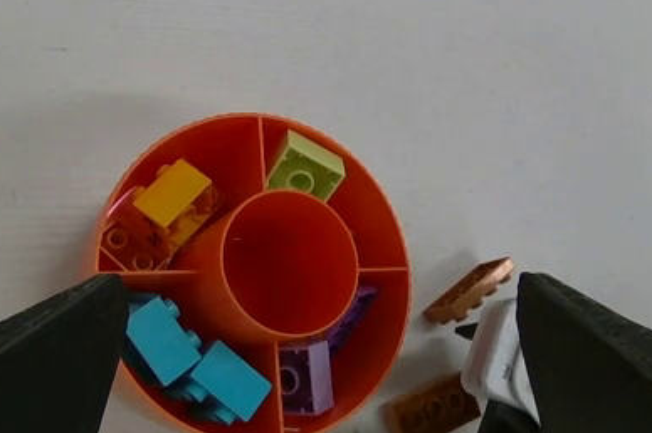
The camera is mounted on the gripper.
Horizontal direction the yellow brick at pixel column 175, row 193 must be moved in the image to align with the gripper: right.
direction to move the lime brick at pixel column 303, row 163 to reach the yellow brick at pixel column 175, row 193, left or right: left
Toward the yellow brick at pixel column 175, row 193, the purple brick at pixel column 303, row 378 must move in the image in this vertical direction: up.
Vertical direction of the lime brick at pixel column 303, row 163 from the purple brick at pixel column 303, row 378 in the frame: up
